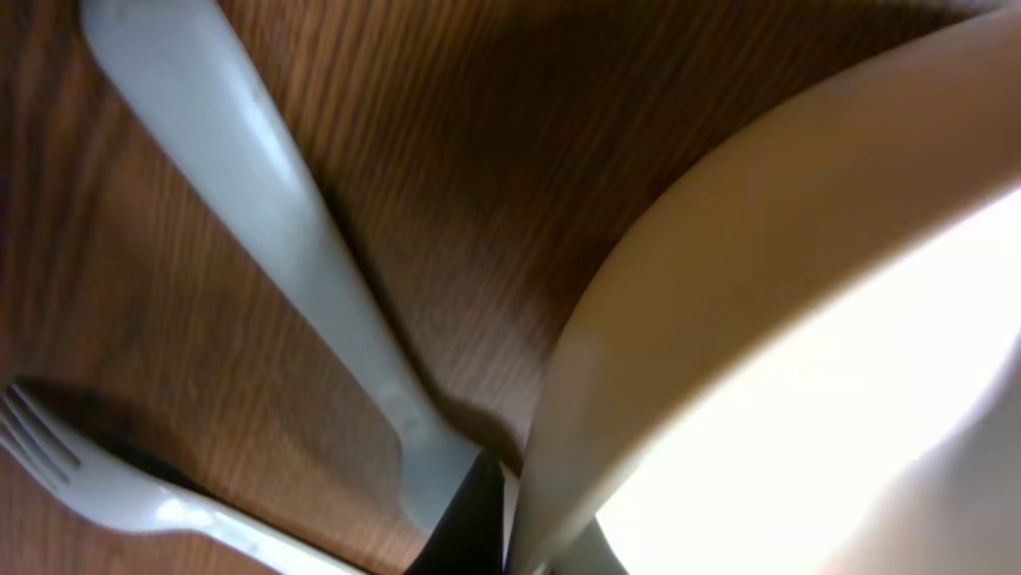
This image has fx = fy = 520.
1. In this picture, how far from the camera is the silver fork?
About 13 centimetres.
